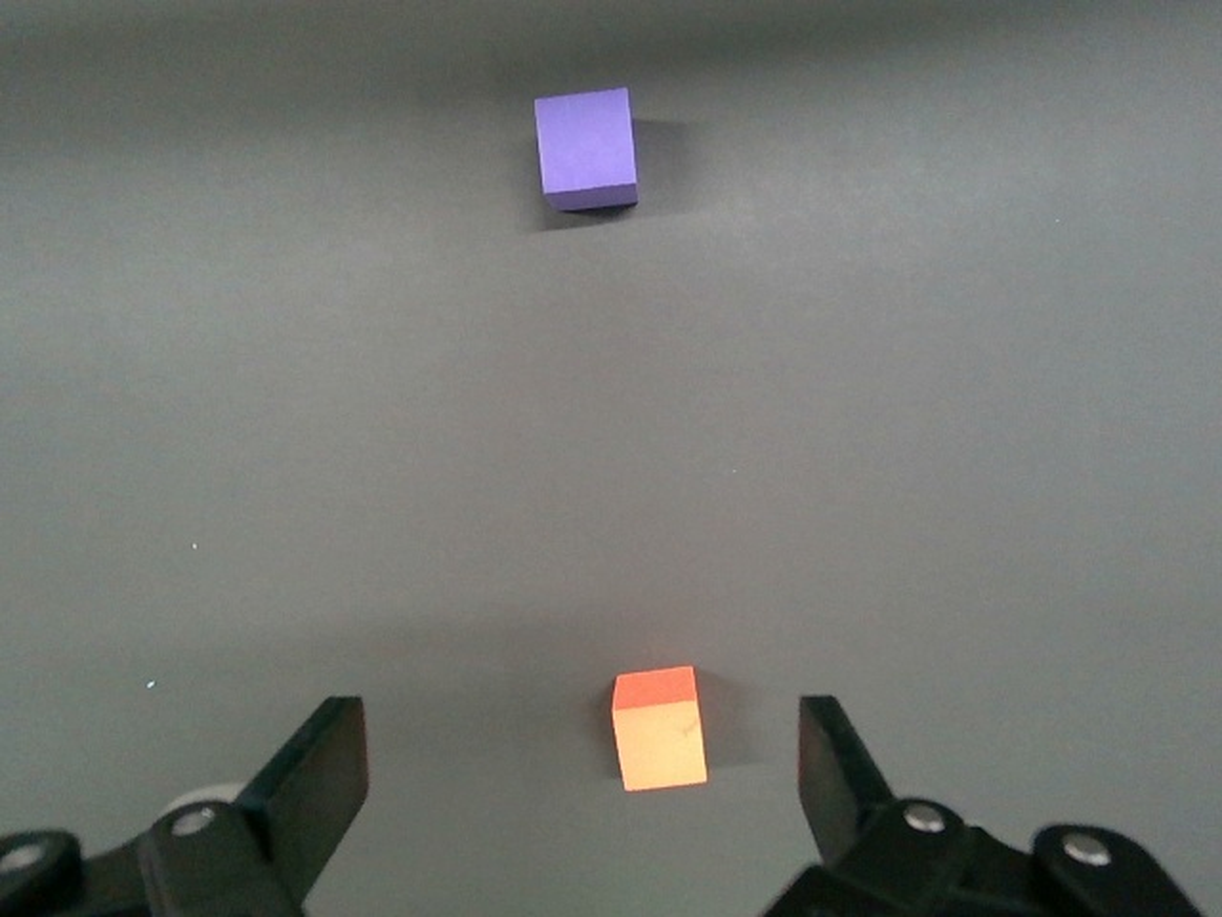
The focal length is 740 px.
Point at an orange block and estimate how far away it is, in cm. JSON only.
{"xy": [657, 728], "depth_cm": 52.5}
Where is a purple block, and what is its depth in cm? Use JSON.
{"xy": [587, 148], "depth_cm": 47.7}
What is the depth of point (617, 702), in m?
0.540
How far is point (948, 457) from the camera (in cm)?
54.4
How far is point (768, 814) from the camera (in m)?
0.589
